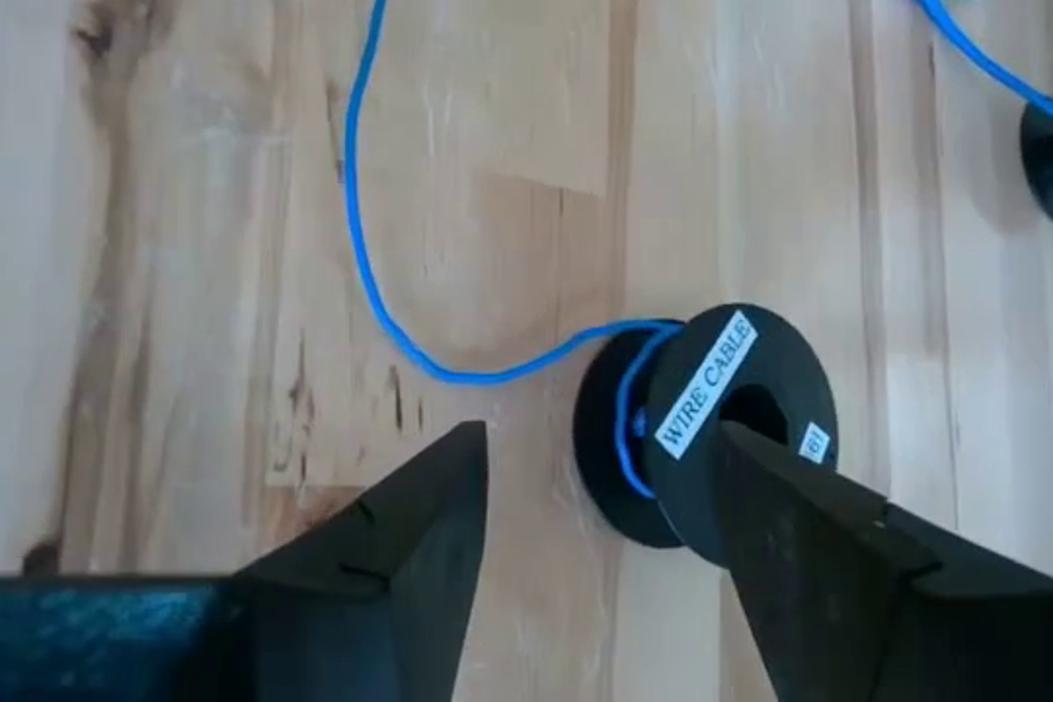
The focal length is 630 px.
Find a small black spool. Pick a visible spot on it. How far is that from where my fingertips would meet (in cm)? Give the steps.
Where the fingertips would meet: at (603, 451), depth ~ 10.9 cm
Small black spool: at (771, 396), depth ~ 15.6 cm
Ahead = object depth - fingertip depth = 15.6 - 10.9 = 4.7 cm
Right of the fingertips ~ 4.7 cm
Down from the fingertips ~ -0.6 cm
Distance = sqrt(ahead**2 + right**2 + down**2) = sqrt(4.7**2 + 4.7**2 + (-0.6)**2) = 6.7 cm
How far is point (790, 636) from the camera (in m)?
0.08
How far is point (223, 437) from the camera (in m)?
0.12
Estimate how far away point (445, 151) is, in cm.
15.5
